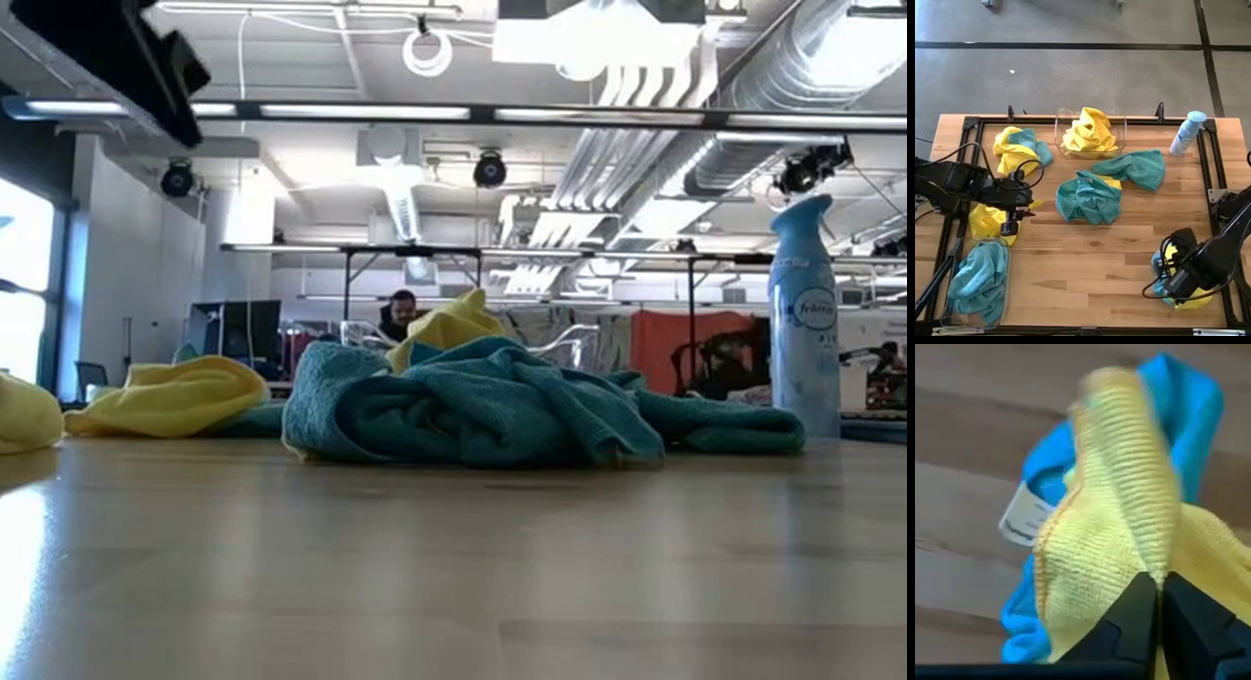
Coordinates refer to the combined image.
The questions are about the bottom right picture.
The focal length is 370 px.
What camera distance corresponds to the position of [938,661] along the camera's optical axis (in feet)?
0.810

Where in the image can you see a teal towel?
(1182, 398)

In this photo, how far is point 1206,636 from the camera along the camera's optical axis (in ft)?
0.213

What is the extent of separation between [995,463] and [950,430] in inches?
1.19

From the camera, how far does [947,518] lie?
0.751 feet

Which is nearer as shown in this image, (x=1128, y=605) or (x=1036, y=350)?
(x=1128, y=605)

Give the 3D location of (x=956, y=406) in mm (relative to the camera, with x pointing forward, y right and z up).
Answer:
(217, -70, 58)

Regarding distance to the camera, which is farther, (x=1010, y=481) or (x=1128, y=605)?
(x=1010, y=481)

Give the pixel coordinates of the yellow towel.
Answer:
(1126, 535)

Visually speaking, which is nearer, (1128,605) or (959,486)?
(1128,605)

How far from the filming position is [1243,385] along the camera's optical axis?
0.680 feet

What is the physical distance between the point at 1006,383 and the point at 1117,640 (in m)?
0.182

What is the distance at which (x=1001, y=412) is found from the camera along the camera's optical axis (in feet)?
0.709

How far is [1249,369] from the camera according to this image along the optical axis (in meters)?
0.205

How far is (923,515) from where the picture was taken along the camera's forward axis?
0.229m

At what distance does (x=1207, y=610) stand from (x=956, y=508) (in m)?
0.184

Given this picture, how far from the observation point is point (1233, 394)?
0.208 metres

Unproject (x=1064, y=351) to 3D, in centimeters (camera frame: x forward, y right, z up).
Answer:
(20.8, -0.9, 8.9)
